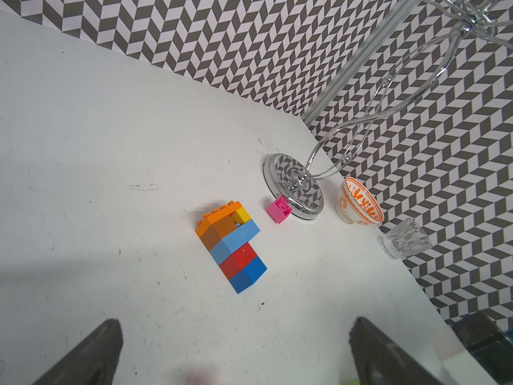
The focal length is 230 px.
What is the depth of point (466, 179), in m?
0.580
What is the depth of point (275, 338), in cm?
27.0
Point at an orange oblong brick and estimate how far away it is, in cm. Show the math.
Position in the image: (209, 217)
Endpoints: (195, 230), (236, 201)
Size in pixels = √((236 - 195)² + (230 - 201)²) = 50 px
Real size ≈ 6.5 cm
Depth = focal length × real size / size in pixels = 230 × 6.5 / 50 = 29.9 cm
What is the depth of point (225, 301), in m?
0.262
